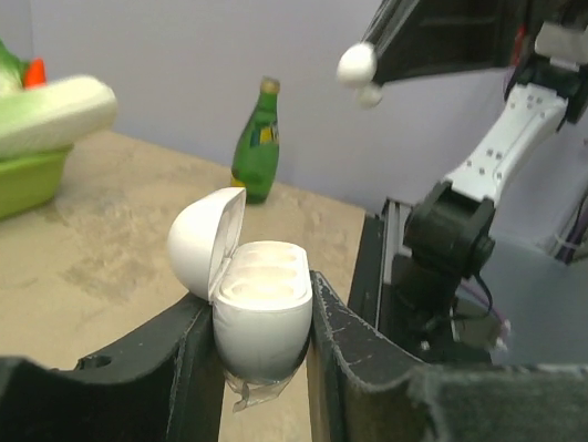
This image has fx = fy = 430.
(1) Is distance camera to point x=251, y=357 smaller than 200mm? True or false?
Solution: True
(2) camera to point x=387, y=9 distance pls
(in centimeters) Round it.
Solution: 19
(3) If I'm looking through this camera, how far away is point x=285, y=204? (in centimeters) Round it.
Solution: 70
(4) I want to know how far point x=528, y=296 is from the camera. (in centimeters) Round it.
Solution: 60
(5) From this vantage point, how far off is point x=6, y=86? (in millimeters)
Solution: 527
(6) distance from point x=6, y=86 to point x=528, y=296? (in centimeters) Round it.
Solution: 74
